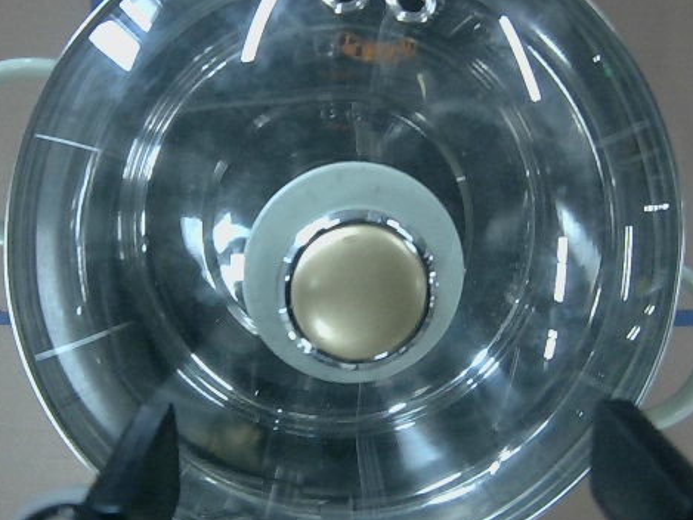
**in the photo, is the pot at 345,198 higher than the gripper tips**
Yes.

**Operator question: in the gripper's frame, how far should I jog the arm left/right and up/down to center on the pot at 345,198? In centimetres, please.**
It's 0.9 centimetres left and 4.5 centimetres up.

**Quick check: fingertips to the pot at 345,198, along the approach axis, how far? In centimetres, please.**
Roughly 5.3 centimetres ahead of the tips.

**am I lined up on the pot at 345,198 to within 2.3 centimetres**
no

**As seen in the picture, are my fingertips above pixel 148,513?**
Yes.

